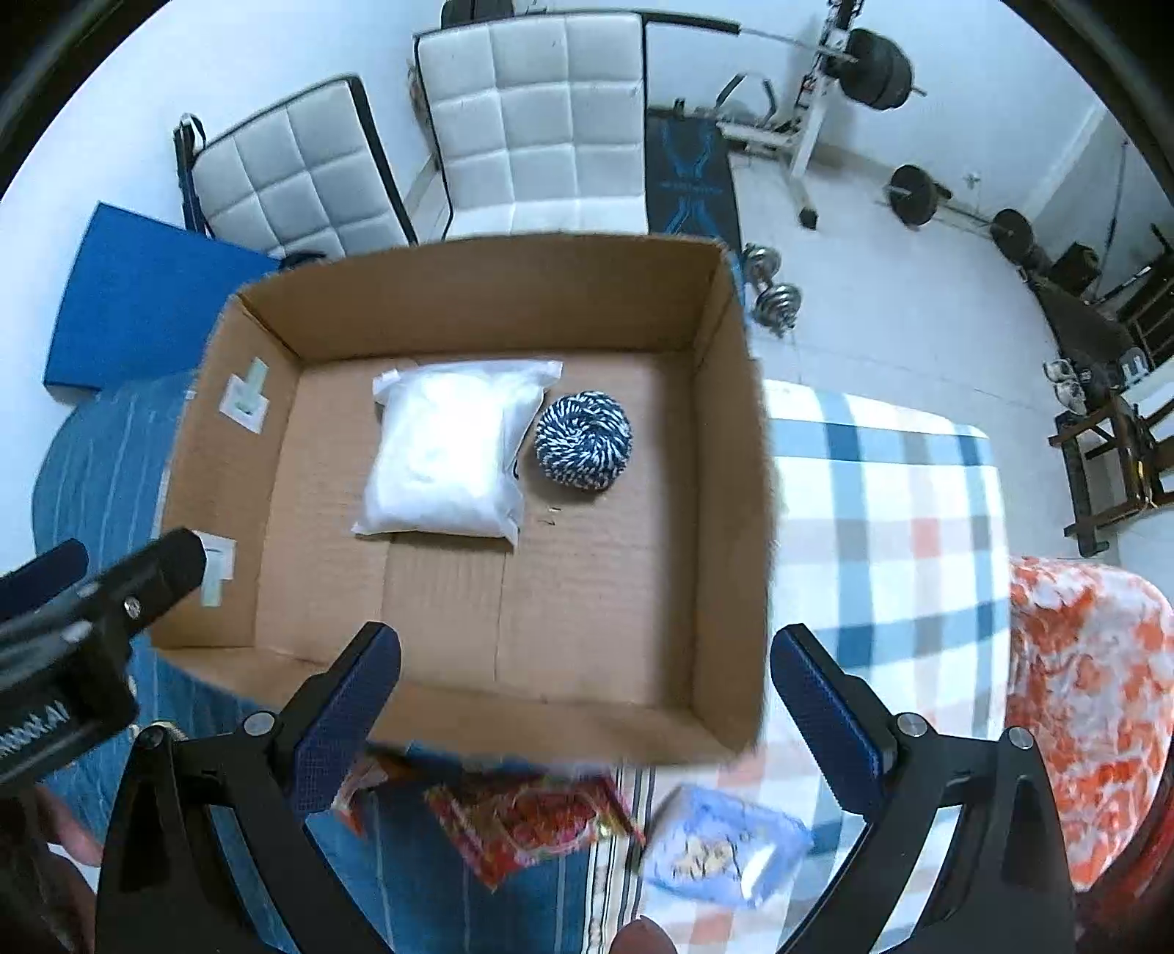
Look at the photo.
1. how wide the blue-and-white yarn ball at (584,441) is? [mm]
Around 55 millimeters, I'd say.
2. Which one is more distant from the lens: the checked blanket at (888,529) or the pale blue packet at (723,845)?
Farther: the checked blanket
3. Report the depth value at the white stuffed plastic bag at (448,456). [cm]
Estimated at 24.2 centimeters.
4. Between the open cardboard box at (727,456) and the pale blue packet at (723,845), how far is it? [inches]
Approximately 9.1 inches.
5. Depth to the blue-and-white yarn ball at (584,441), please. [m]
The depth is 0.242 meters.
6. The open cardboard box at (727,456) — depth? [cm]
It's 22.2 centimeters away.
